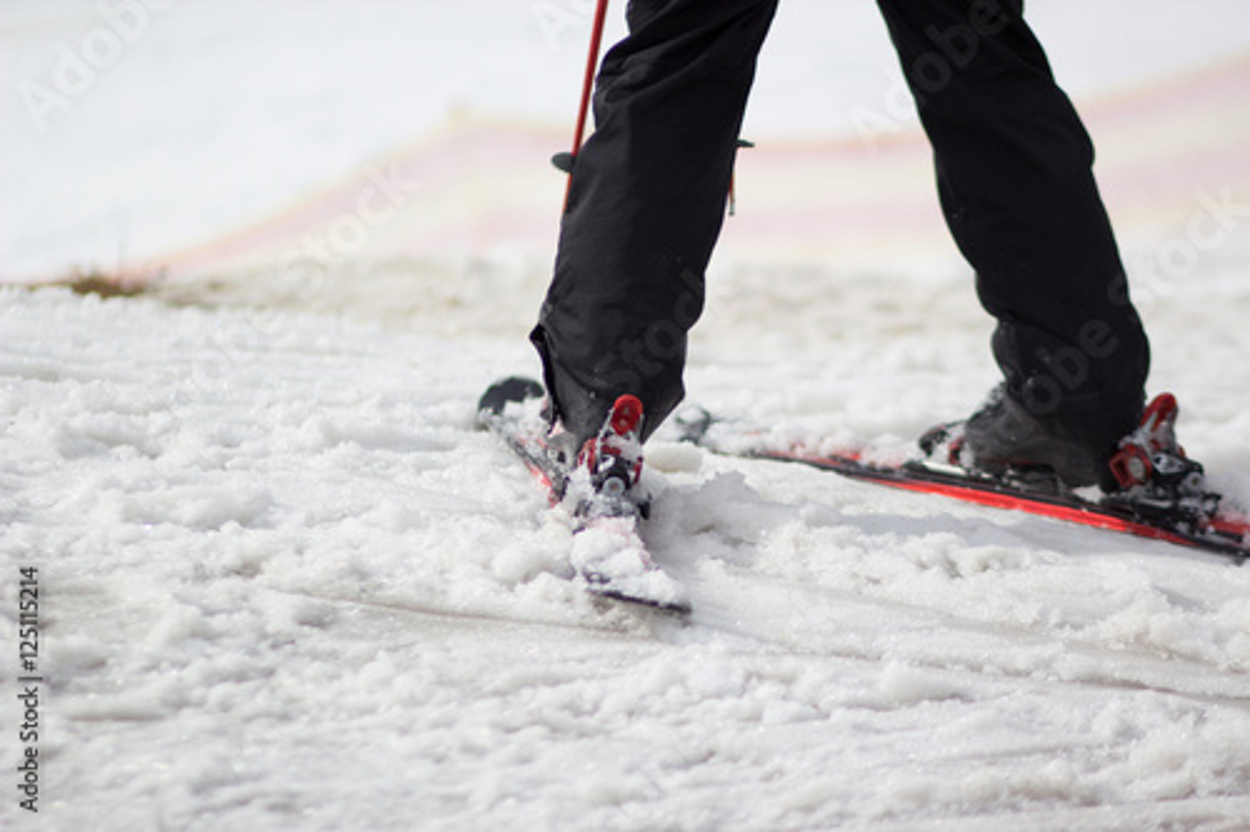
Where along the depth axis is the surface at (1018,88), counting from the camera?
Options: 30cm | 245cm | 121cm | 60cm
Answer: 245cm
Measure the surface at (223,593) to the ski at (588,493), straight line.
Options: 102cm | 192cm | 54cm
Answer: 54cm
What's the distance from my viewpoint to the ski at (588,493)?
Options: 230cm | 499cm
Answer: 230cm
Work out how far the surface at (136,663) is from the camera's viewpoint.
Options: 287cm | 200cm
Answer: 200cm
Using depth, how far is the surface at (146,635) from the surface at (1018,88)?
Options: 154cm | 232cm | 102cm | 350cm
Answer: 154cm
